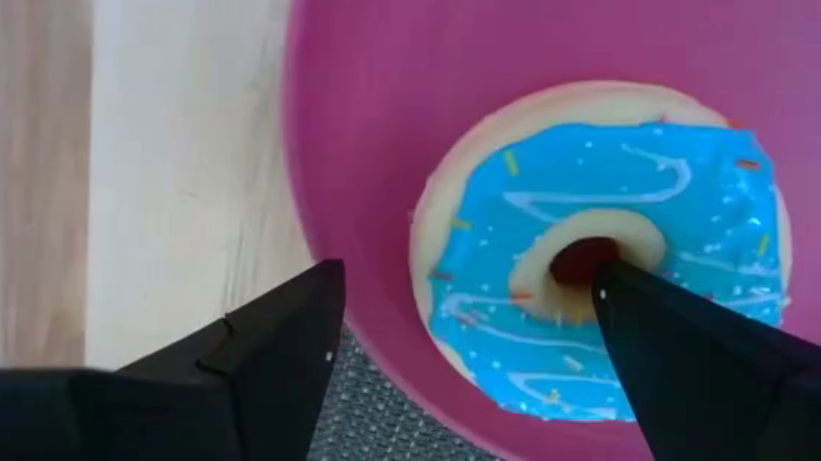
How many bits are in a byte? Eight bits.
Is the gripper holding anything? No, nothing is clamped between its fingers, though one finger overlaps the donut in view and may be touching it.
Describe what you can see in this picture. A toy-like donut with blue icing, white squiggles and colorful sprinkles sits on a round pinkish-purple plate or shallow dish. Two black gripper fingers reach in from the bottom of the view, one of them overlapping the donut. Beneath the dish are a pale wood-like surface and a patch of gray woven material.
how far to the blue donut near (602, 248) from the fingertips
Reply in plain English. Something like 0.030 metres.
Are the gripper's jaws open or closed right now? They are open.
